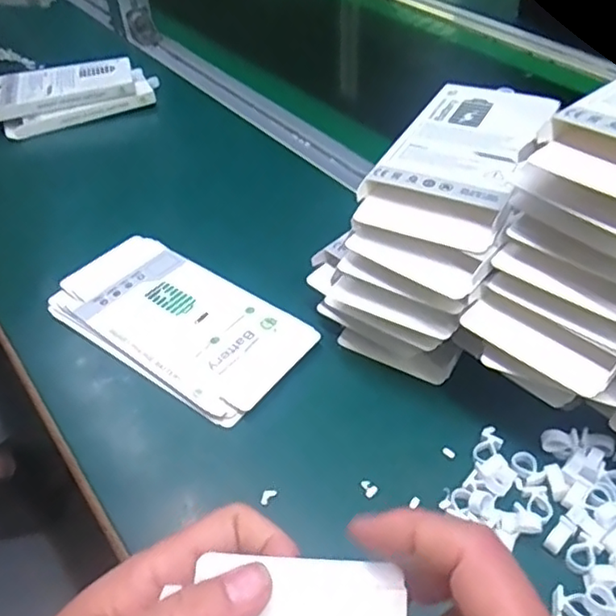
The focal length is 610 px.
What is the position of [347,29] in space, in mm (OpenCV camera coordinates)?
(65, -451, 991)

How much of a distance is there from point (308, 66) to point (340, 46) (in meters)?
0.068

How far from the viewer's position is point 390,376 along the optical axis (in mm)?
389

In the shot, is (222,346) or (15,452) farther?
(15,452)

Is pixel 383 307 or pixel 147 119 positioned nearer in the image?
pixel 383 307

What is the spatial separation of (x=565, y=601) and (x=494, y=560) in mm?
127

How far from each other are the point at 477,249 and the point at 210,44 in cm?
87.4

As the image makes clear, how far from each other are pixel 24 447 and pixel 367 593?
3.011 feet

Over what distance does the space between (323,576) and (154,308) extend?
0.254 m

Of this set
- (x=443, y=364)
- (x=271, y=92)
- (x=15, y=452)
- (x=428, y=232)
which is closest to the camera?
(x=428, y=232)

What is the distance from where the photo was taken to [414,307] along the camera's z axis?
1.138 feet

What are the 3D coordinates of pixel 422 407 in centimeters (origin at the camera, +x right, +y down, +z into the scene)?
(6.9, 6.1, 37.3)

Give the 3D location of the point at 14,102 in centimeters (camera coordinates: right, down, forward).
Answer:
(-29.5, -20.6, 61.4)

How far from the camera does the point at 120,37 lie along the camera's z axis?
829 mm

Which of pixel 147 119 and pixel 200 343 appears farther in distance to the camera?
pixel 147 119

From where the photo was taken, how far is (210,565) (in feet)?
0.731

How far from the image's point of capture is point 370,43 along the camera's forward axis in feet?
3.295

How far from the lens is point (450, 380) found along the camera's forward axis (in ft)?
1.259

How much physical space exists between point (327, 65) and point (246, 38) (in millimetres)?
144

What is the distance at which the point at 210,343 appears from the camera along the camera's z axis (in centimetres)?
40.1

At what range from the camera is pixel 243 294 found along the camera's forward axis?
0.430m

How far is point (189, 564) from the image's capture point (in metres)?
0.224

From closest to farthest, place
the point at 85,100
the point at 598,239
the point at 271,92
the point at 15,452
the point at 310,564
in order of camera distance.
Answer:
1. the point at 310,564
2. the point at 598,239
3. the point at 85,100
4. the point at 15,452
5. the point at 271,92
